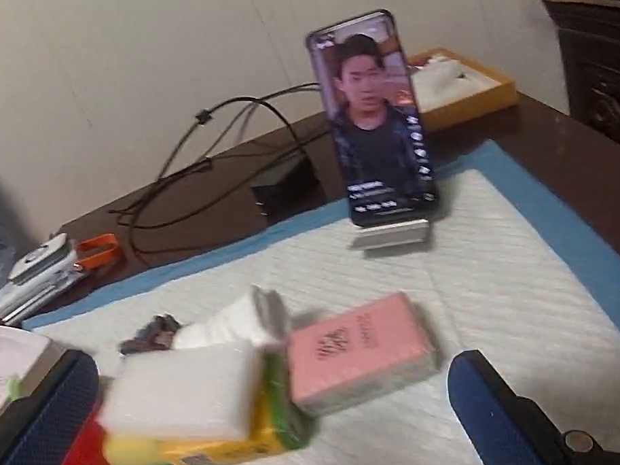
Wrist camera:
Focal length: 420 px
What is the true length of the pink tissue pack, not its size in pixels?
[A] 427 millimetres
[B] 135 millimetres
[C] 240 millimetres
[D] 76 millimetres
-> D
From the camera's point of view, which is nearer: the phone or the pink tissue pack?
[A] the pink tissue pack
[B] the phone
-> A
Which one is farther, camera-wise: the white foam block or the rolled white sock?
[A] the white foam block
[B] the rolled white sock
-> B
